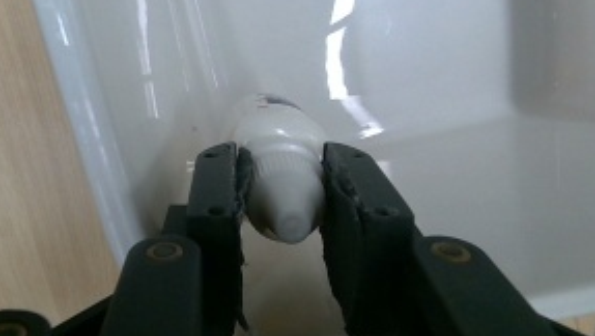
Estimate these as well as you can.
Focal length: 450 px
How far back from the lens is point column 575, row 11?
roughly 202 mm
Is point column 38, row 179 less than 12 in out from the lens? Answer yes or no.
yes
